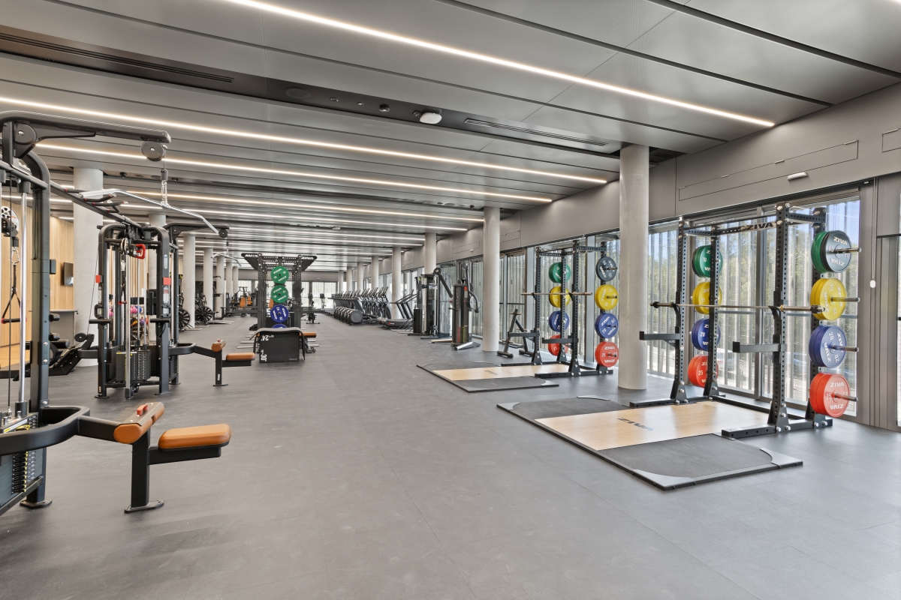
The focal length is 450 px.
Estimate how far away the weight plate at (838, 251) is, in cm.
411.7
